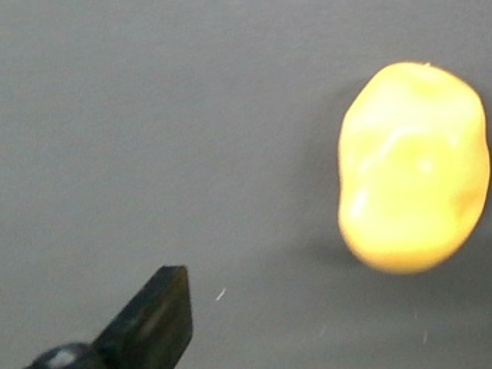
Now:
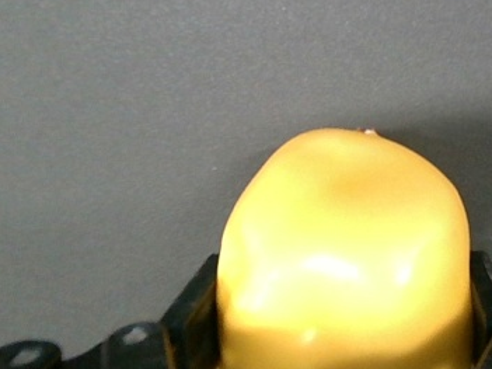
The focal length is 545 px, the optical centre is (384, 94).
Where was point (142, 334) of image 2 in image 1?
on the gripper
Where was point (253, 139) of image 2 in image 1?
[349, 69]
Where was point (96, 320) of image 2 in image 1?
[246, 178]
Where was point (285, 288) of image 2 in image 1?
[383, 138]
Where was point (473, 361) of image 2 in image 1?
on the gripper
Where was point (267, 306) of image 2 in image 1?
[373, 147]
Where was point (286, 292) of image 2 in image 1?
[384, 140]
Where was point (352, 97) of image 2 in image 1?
[411, 45]
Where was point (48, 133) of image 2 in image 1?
[223, 62]
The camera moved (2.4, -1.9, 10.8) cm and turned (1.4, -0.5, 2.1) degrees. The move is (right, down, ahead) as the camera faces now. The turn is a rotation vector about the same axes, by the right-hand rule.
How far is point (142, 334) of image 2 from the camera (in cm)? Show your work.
Same point in image 1: it moves with the camera, so can't triangulate
Depth ~ 11.2 cm
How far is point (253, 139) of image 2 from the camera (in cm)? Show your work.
Same point in image 1: (349, 69)
Lens distortion: small
Corrected for the turn = (349, 69) rotated by (-1.4, 0.5, -2.1) degrees = (353, 84)
Parallax in x = 353 - 253 = 100 px
Pixels from centre = 353 - 384 = -31 px
Depth = (focal length * move right - pixels from centre * move ahead) / parallax = (545 * 2.4 - (-31) * 10.8) / 100 = (1308 - (-334.8)) / 100 = 1642.8 / 100 = 16.4 cm
